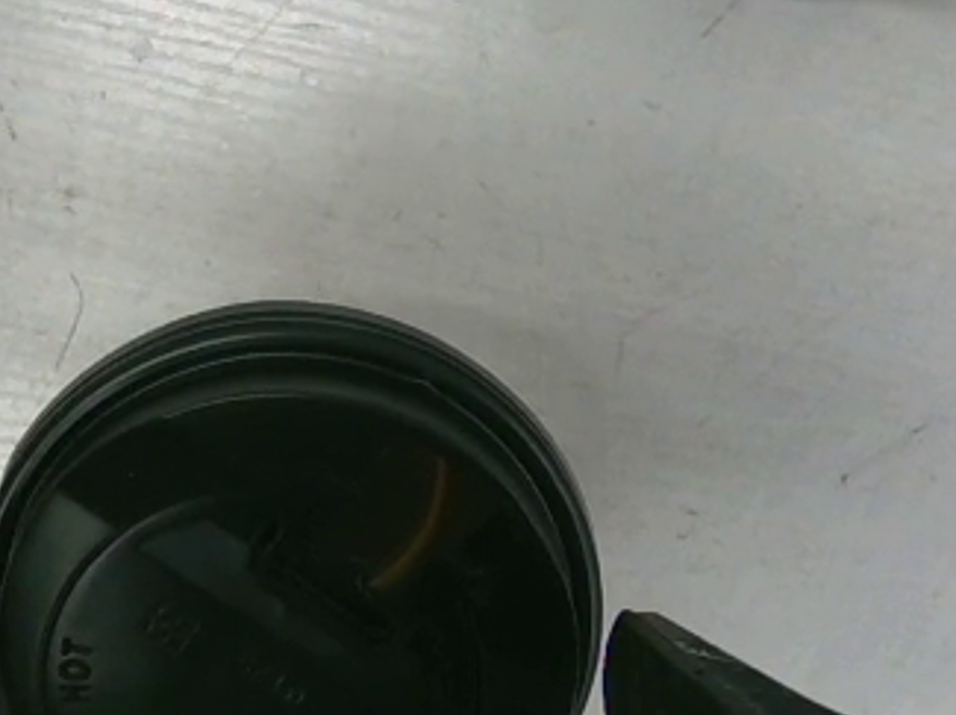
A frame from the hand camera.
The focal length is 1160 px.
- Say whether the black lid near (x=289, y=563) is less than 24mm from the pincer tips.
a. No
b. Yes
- b.
